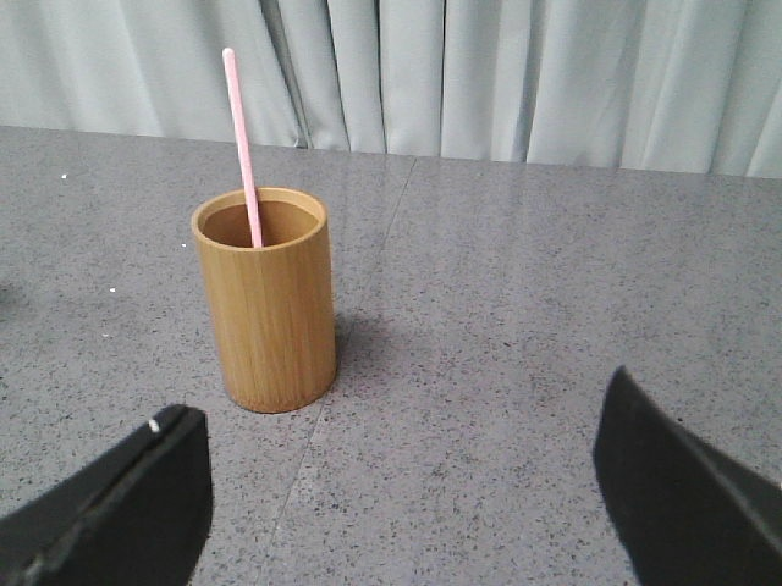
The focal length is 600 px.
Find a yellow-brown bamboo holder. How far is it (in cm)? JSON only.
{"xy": [270, 292], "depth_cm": 34.9}
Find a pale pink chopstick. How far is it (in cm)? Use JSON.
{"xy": [229, 57], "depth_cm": 35.1}
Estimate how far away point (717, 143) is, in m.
0.712
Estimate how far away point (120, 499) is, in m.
0.084
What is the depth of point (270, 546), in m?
0.328
